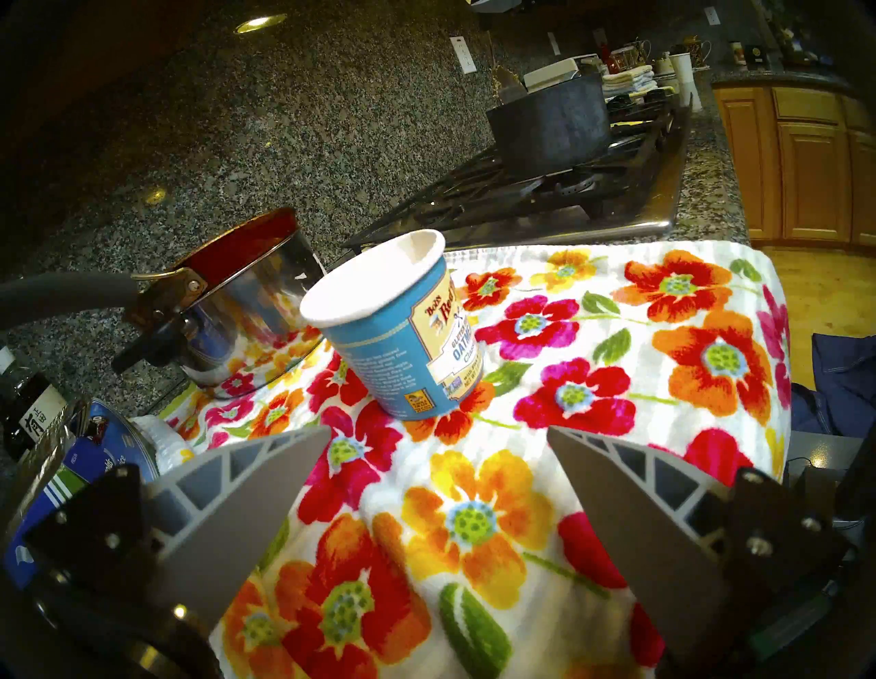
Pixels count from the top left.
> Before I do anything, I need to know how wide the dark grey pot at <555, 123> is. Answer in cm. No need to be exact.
9 centimetres.
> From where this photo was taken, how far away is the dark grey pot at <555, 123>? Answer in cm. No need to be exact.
35 centimetres.
